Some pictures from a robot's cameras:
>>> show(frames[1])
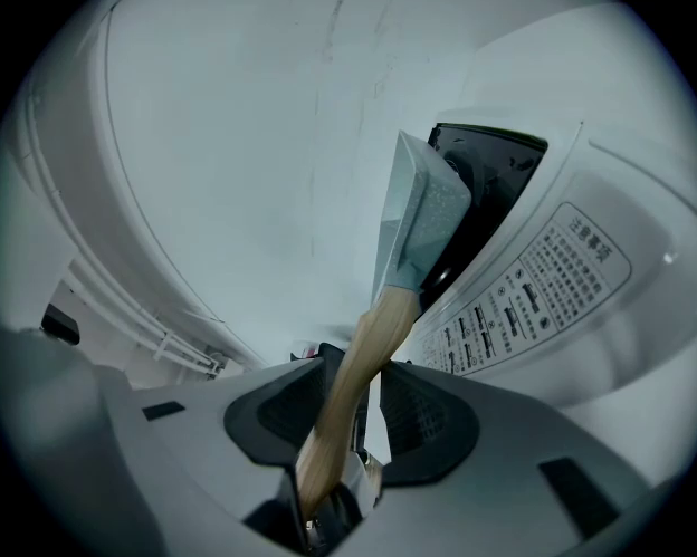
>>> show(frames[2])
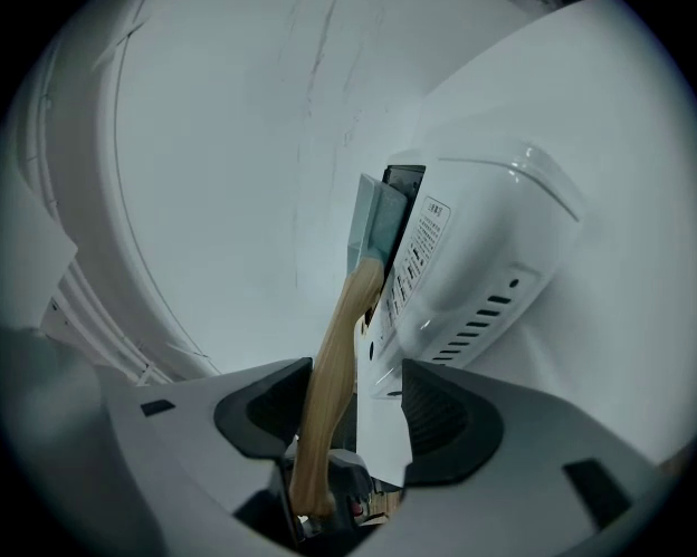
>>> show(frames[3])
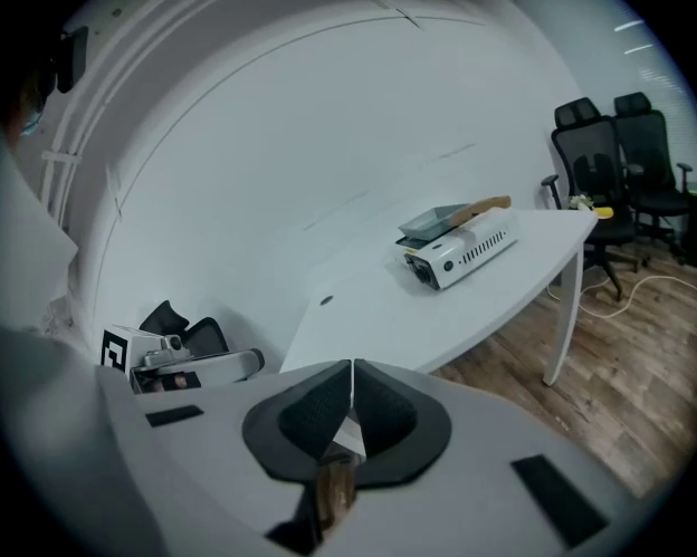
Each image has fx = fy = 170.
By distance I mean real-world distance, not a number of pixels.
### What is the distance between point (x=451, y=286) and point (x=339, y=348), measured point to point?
283 mm

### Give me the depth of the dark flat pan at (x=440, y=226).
380 mm

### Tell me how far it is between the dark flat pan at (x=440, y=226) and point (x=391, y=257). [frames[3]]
361 mm

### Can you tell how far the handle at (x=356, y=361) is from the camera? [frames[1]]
98 mm

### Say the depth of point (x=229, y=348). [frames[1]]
1947 mm

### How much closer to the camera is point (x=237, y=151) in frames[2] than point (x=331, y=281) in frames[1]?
356 mm

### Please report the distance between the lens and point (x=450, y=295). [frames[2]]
83 mm

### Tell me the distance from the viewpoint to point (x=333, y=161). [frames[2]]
413 mm

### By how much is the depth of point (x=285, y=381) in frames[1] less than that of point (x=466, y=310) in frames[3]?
178 mm

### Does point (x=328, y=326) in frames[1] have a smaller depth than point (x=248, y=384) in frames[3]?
no

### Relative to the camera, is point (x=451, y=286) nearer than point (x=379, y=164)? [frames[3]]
yes

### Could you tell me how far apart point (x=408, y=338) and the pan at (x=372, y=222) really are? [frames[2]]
107 mm

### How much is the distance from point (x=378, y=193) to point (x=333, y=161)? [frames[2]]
378 mm

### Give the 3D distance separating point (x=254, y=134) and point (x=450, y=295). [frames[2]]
608 mm

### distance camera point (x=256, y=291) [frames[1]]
875 mm

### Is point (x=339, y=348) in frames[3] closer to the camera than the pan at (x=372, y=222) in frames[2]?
no

